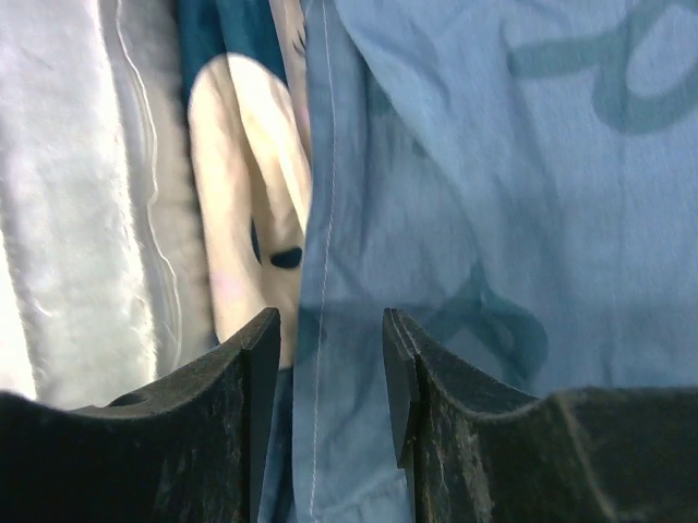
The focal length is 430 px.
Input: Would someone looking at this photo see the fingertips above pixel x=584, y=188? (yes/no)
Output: No.
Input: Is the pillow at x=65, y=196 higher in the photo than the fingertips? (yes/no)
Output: Yes.
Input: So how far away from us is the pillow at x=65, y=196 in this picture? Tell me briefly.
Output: I'd estimate 0.12 m.
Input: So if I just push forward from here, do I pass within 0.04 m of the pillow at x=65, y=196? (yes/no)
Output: No.
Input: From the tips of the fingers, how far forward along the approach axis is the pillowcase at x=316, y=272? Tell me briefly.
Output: Approximately 0.01 m.
